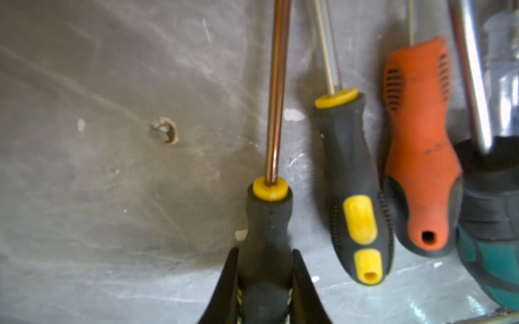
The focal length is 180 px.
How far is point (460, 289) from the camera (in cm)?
12.7
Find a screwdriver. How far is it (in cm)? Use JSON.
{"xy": [422, 178], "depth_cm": 7.2}
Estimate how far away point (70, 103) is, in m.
0.06
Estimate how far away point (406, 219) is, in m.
0.08
